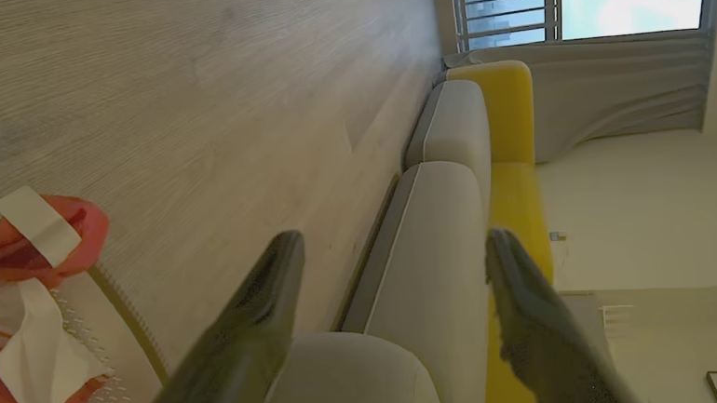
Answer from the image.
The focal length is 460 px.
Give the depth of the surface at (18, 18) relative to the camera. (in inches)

20in.

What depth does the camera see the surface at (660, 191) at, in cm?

287cm.

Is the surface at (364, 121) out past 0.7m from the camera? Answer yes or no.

Yes.

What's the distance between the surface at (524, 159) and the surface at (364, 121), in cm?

175cm.

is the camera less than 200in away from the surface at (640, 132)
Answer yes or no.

Yes.

